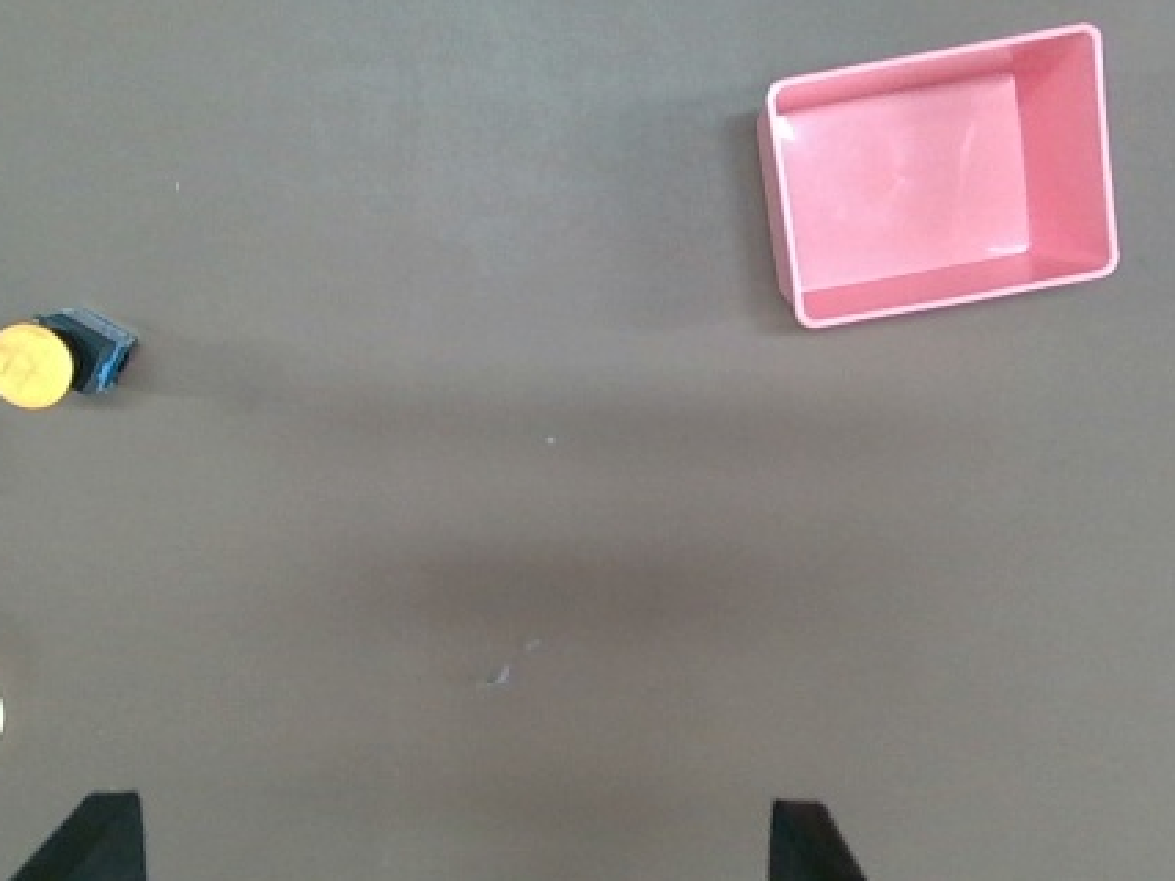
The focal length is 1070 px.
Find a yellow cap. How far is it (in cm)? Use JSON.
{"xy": [26, 353], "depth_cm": 47.9}
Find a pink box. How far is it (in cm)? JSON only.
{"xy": [931, 180], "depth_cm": 52.9}
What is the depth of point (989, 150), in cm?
52.6
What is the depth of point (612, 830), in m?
0.607
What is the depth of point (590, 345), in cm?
55.2
